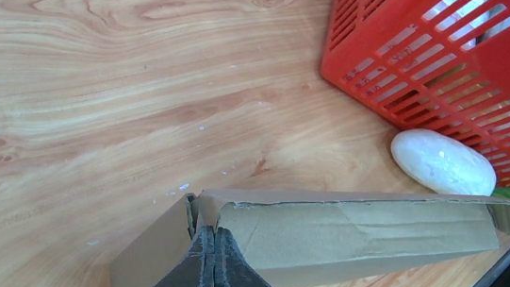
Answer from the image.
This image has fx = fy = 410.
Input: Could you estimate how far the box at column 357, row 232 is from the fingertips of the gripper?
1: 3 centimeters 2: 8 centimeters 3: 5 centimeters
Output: 2: 8 centimeters
